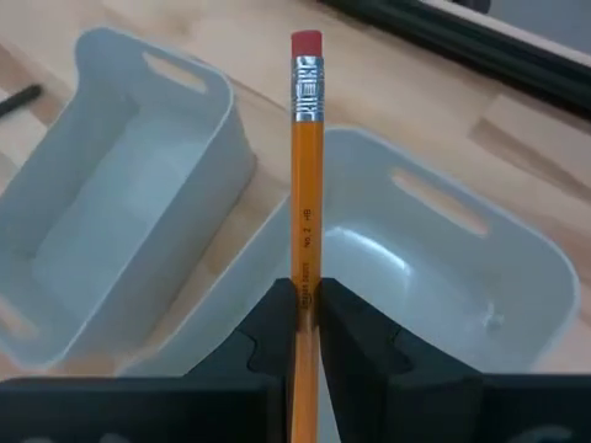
Depth ordering question: the spot at pixel [560, 79] in front of the orange pencil at pixel [305, 185] relative to the camera? (yes/no) Answer: no
Straight-line distance, the spot at pixel [403, 297] to the spot at pixel [304, 329]? Answer: Best guess: 158 mm.
For this image, determine the depth of the spot at pixel [403, 297]. Answer: It's roughly 251 mm from the lens.
I'm wondering how far the orange pencil at pixel [305, 185] is from the spot at pixel [275, 154]. Answer: ~208 mm
How much distance separates the camera from the spot at pixel [533, 217]? Answer: Maybe 256 mm.
how far away is the spot at pixel [27, 33] from the camera in this shot Answer: Roughly 397 mm.
